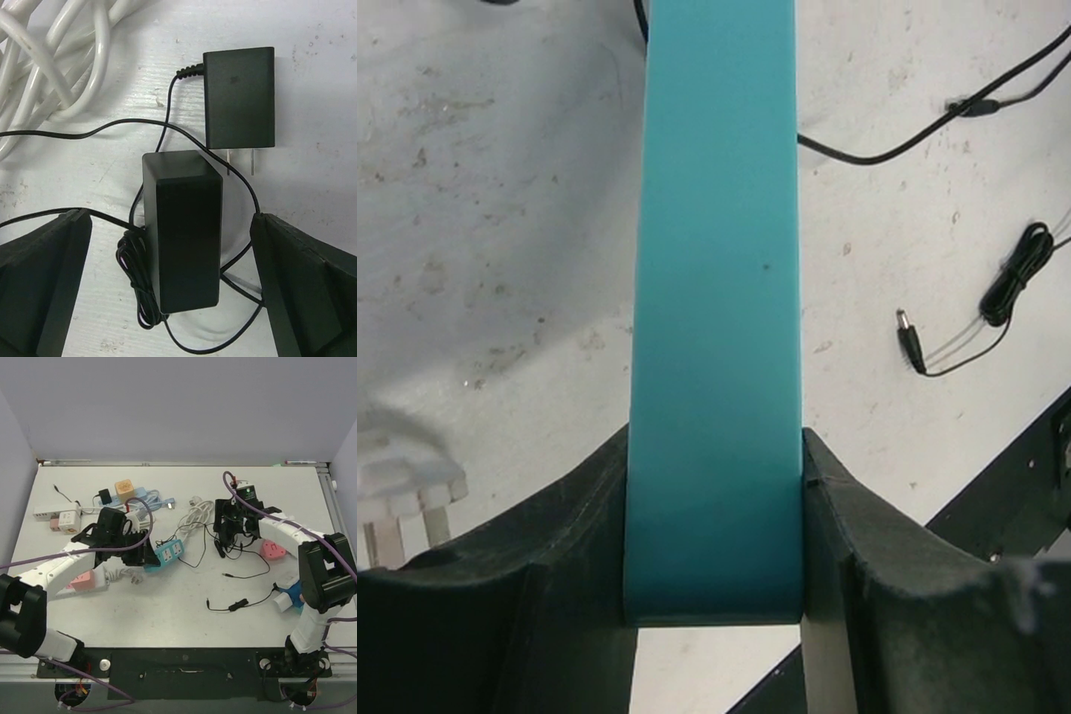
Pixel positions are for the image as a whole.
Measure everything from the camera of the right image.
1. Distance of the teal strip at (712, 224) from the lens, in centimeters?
12.3 centimeters.
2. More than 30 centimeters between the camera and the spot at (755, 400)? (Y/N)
N.
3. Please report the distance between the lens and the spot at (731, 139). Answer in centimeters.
12.7 centimeters.
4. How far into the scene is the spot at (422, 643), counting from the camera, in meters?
0.050 meters.
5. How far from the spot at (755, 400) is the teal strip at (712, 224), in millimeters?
35 millimeters.
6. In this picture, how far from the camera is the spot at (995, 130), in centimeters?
32.2 centimeters.
